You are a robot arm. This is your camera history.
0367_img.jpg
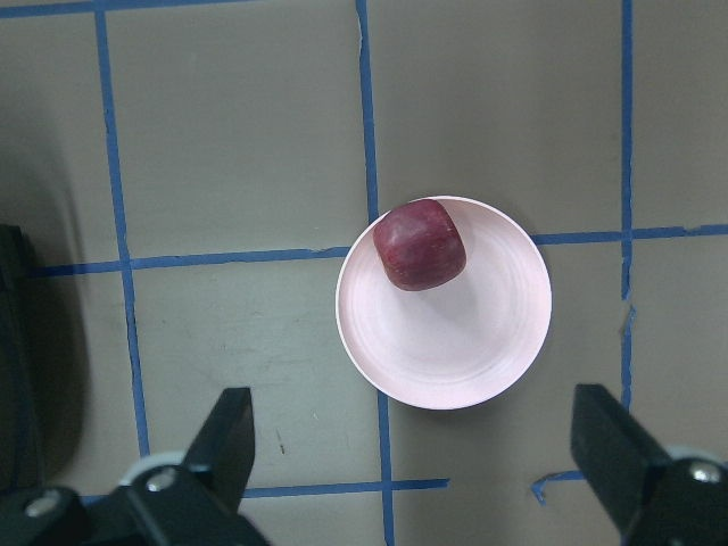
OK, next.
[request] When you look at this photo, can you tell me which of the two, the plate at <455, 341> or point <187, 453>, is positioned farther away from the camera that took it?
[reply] the plate at <455, 341>
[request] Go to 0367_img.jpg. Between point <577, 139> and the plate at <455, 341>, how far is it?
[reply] 22.2 cm
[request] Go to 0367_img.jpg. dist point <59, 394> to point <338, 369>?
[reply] 27.6 cm
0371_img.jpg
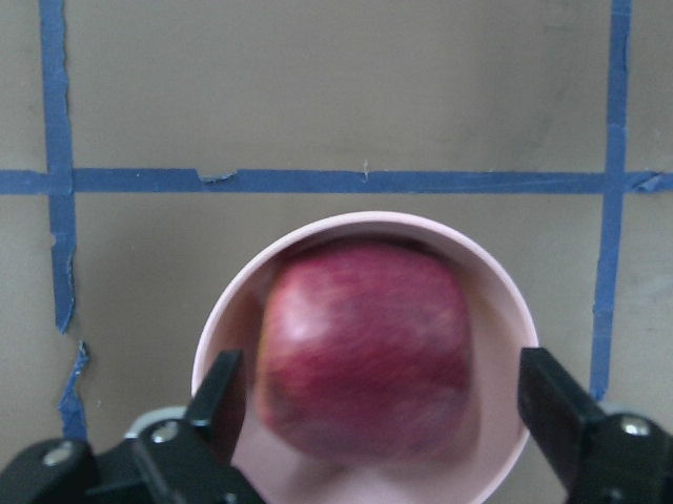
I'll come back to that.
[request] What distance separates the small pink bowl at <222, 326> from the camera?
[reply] 16.3 cm
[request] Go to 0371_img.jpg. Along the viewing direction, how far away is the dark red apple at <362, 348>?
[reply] 15.4 cm
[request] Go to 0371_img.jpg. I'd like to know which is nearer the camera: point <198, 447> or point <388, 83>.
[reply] point <198, 447>
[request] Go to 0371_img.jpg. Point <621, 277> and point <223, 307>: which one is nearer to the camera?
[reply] point <223, 307>
